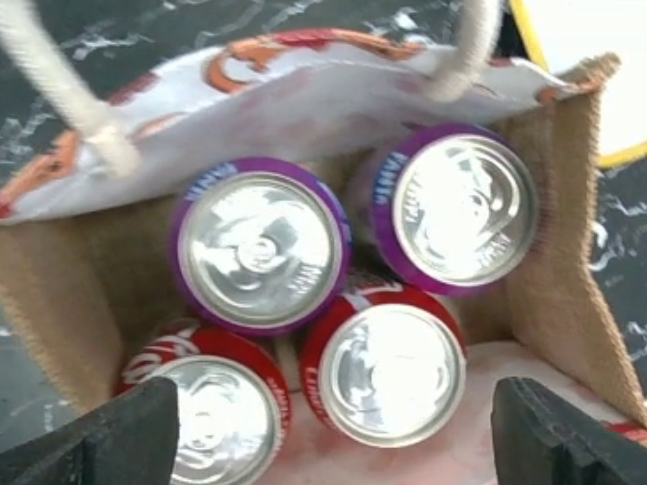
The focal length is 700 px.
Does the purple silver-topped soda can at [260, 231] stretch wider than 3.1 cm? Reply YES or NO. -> YES
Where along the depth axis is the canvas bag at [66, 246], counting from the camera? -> I'd say 27.6 cm.
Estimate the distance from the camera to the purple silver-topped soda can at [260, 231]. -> The depth is 24.1 cm.
